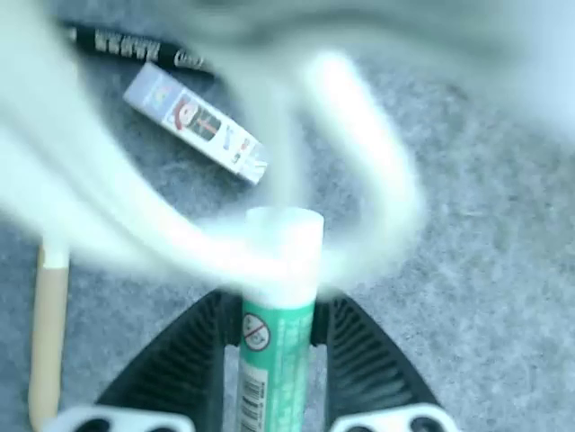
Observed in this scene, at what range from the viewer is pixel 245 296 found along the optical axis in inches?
4.46

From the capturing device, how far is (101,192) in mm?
158

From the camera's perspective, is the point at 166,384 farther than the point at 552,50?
No

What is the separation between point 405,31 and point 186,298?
0.153 metres

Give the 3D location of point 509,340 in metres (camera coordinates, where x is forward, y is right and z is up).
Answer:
(0.194, 0.101, -0.059)

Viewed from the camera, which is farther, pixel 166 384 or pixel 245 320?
pixel 245 320

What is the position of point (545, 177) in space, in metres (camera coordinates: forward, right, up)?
(0.196, 0.119, 0.019)

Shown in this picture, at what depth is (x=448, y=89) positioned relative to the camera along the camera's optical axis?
0.188 meters

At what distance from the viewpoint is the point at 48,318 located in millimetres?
161

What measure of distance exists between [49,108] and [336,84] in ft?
0.377

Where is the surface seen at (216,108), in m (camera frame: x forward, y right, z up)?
(0.174, -0.035, 0.046)

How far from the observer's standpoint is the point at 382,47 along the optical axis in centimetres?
18.3

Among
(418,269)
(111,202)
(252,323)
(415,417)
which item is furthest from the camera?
(418,269)

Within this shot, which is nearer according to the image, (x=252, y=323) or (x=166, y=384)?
(x=166, y=384)

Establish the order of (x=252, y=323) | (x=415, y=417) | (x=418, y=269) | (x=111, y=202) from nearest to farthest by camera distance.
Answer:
(x=415, y=417) < (x=252, y=323) < (x=111, y=202) < (x=418, y=269)

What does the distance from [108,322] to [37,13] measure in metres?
0.129

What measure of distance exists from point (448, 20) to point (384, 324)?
14.2cm

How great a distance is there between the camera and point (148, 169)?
0.170m

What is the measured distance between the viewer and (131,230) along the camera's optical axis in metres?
0.163

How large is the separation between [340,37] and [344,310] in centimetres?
12.5

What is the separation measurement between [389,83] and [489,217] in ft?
0.257

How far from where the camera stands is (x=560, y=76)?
19.5 centimetres

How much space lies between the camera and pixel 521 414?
19.5 cm
